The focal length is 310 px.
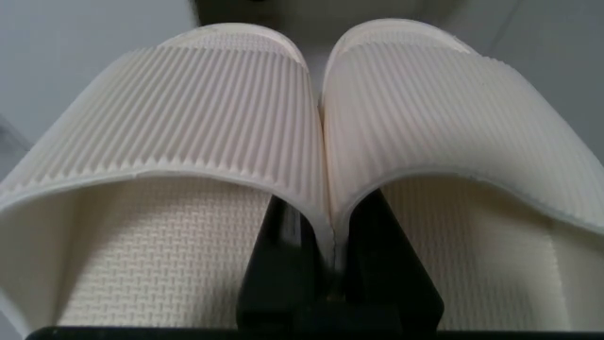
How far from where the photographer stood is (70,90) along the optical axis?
0.33 meters

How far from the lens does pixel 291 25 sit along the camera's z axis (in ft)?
1.26

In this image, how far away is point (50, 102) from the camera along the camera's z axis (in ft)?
1.10

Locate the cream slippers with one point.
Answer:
(217, 104)
